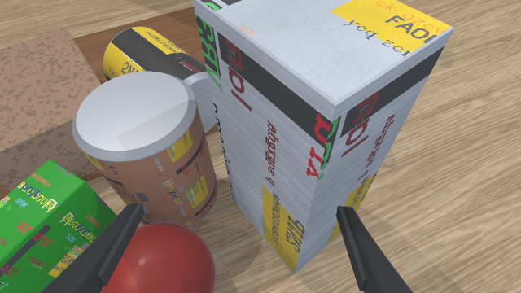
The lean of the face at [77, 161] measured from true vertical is 0 deg.
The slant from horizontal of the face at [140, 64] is 27 deg.
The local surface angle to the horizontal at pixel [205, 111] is 90 deg.
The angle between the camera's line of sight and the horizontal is 53 deg.
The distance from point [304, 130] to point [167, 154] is 10 centimetres.
